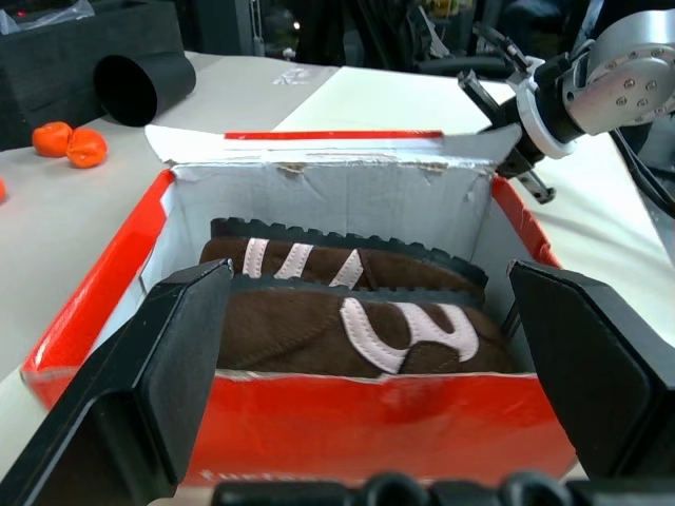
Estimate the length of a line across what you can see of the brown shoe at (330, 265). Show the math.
Actual span ≈ 14.3 cm
Opposite edges: (202, 253), (466, 279)
Span in the image = √((466 − 202)² + (279 − 253)²) = 265 px
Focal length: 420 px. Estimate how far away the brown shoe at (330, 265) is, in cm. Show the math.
Distance from the camera = focal length × actual span ÷ span in the image = 420 × 14.3 ÷ 265 = 22.7 cm
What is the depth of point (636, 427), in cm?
6.0
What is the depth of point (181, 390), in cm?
7.0
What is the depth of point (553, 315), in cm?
8.3
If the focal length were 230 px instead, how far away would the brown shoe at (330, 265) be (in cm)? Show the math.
Distance from the camera = focal length × actual span ÷ span in the image = 230 × 14.3 ÷ 265 = 12.4 cm
